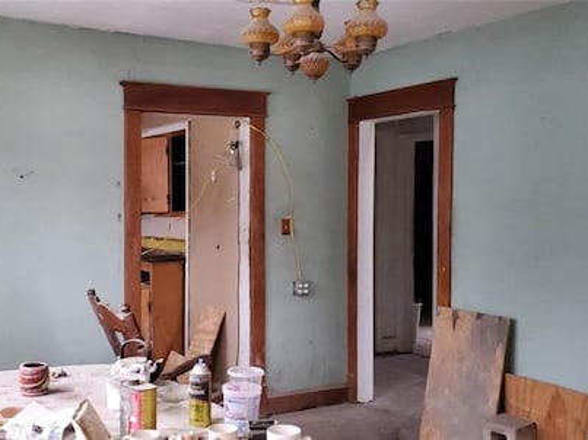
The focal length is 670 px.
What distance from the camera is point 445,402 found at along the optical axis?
12.8 feet

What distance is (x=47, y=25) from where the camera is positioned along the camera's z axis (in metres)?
3.70

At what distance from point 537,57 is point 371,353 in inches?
92.7

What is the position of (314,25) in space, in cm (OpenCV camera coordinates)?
(6, -63, 217)

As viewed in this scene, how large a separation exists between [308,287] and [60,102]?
204 centimetres

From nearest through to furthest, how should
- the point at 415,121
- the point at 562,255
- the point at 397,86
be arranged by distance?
the point at 562,255
the point at 397,86
the point at 415,121

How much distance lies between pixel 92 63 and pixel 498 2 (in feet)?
7.35

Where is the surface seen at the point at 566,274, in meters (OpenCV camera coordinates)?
(1.36, 0.27, 3.47)

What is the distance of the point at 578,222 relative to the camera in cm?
342

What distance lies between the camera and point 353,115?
4.73 meters

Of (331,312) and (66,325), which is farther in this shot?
(331,312)

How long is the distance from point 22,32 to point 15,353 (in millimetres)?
1785

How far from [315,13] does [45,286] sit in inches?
93.8

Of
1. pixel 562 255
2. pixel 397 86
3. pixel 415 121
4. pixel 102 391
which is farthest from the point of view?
pixel 415 121

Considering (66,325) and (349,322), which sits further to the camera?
(349,322)

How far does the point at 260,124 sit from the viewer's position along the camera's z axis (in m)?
4.46

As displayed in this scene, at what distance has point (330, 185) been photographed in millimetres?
4724

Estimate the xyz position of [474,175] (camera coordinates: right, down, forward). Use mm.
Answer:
(1034, -255, 3934)

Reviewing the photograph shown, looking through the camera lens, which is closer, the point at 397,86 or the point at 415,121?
the point at 397,86

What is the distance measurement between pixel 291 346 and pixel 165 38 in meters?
2.19

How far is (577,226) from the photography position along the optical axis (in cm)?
343

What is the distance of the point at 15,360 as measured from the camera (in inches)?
143

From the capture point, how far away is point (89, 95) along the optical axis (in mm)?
3834
